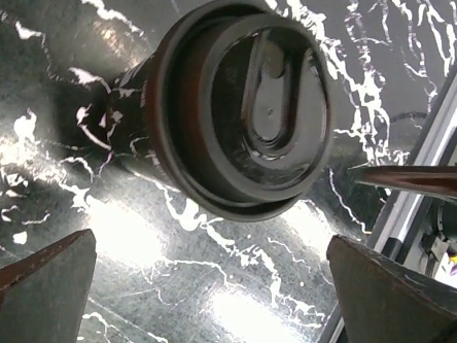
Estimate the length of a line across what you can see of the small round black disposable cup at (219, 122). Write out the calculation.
Real span ≈ 7.4 cm
Edge pixels: (183, 193), (276, 14)
Span in the image = √((276 - 183)² + (193 - 14)²) = 202 px
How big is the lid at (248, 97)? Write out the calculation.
Real span ≈ 6.6 cm
Edge pixels: (243, 18), (256, 201)
Span in the image = √((256 - 243)² + (201 - 18)²) = 183 px
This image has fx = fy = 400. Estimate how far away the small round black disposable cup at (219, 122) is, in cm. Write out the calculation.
Depth = focal length × real span / span in the image = 400 × 7.4 / 202 = 14.7 cm
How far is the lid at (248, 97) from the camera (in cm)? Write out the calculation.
Depth = focal length × real span / span in the image = 400 × 6.6 / 183 = 14.4 cm
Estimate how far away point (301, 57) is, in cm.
16.0
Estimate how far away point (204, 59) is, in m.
0.134
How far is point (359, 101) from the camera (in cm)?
35.6
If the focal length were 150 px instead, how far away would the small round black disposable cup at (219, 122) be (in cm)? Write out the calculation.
Depth = focal length × real span / span in the image = 150 × 7.4 / 202 = 5.5 cm
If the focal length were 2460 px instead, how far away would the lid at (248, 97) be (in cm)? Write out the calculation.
Depth = focal length × real span / span in the image = 2460 × 6.6 / 183 = 88.7 cm
